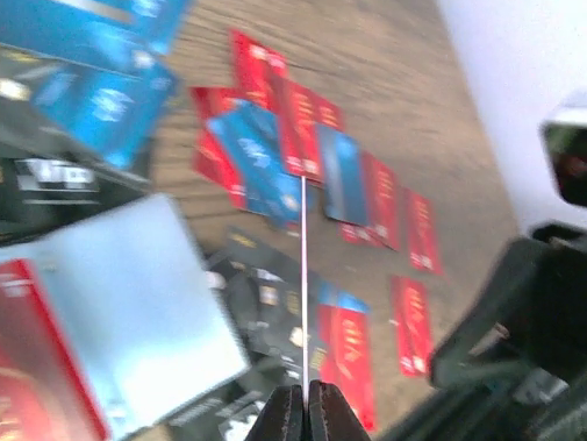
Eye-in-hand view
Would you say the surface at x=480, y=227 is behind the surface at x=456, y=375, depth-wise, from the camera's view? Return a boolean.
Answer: true
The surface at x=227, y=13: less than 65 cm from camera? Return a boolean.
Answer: true
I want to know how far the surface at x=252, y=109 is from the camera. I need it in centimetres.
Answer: 33.5 cm
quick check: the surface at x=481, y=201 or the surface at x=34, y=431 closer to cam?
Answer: the surface at x=34, y=431
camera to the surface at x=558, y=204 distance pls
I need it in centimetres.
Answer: 67.5 cm
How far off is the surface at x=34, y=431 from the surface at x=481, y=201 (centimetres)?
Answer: 55.3 cm
